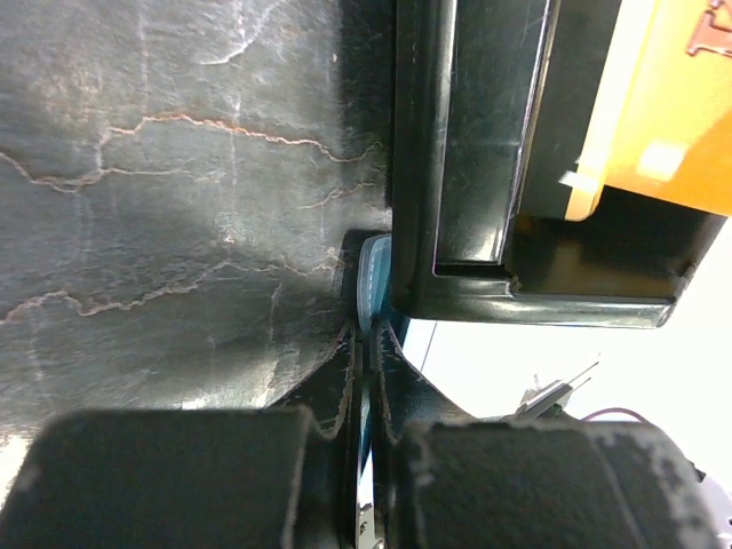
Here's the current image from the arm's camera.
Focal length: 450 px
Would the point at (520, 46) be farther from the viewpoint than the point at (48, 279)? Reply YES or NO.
YES
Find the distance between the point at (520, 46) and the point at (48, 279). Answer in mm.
104 mm
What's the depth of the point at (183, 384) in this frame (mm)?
108 mm
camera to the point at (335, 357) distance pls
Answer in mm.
111 mm
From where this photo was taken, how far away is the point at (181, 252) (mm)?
94 mm
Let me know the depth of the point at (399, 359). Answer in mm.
109 mm
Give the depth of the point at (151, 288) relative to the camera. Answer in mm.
92 mm
